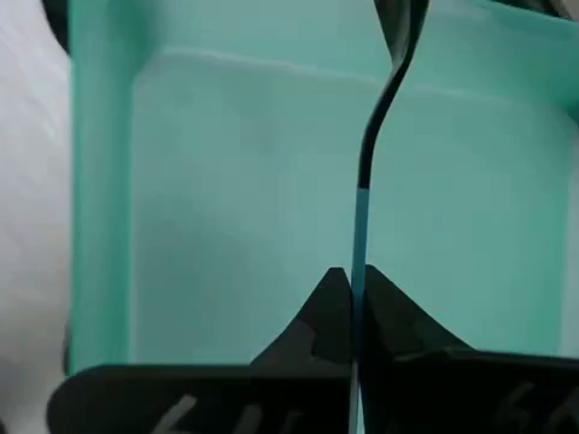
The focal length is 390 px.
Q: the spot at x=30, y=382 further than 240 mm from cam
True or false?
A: False.
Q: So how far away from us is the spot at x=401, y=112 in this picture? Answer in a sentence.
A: From where the picture was taken, the spot at x=401, y=112 is about 190 mm away.
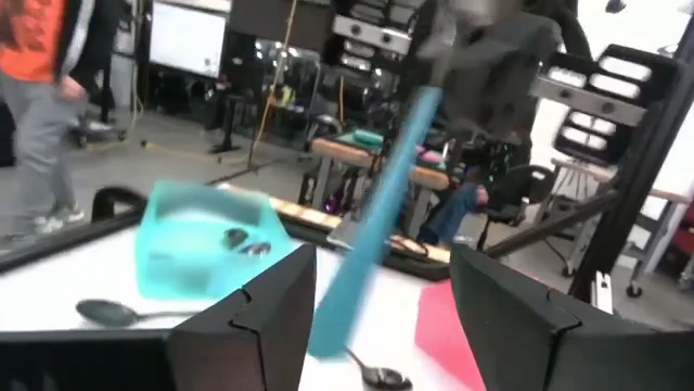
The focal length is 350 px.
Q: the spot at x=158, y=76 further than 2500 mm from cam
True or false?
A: True.
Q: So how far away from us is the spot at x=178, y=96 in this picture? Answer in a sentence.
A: From where the picture was taken, the spot at x=178, y=96 is about 4881 mm away.
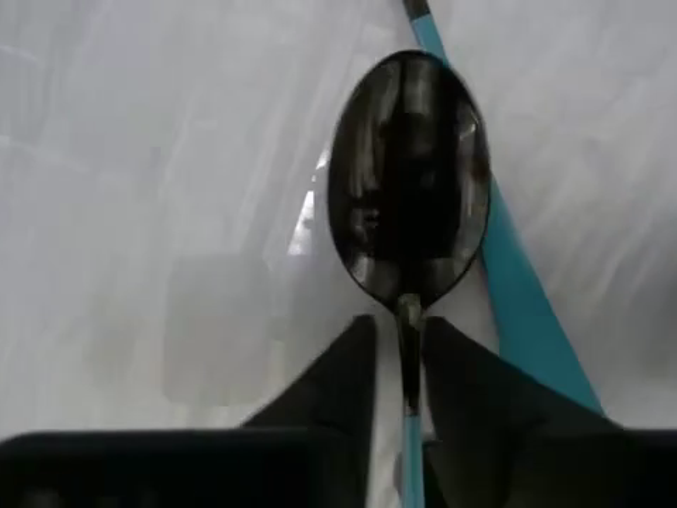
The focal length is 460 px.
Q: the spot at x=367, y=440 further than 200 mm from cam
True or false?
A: False.
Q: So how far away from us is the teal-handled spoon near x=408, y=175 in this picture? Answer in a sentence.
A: From where the picture was taken, the teal-handled spoon near x=408, y=175 is about 82 mm away.
